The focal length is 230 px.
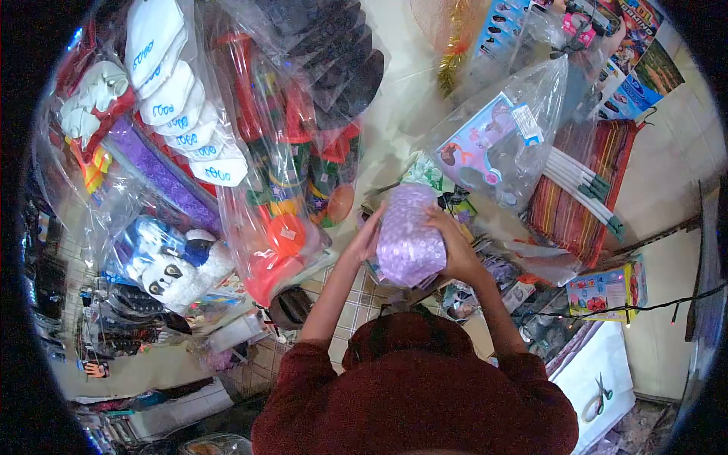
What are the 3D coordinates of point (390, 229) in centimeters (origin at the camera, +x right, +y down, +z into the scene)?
(2.0, 0.8, 40.8)

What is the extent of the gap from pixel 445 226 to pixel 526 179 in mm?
184

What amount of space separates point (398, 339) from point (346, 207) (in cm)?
32.7

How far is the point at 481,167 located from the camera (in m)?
0.401

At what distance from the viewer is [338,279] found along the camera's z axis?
0.440 meters

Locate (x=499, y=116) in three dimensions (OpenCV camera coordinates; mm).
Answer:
(196, -177, 315)

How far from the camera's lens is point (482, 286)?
37.0 centimetres

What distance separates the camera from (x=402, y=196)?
50.6 cm

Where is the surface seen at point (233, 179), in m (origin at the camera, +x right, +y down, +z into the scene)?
(-0.160, -0.051, 0.215)

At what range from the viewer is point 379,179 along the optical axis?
0.817 m

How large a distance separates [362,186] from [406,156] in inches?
7.29

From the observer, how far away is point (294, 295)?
1279 mm

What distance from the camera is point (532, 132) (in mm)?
281

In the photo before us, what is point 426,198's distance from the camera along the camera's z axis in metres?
0.488

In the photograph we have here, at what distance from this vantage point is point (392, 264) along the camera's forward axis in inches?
15.18
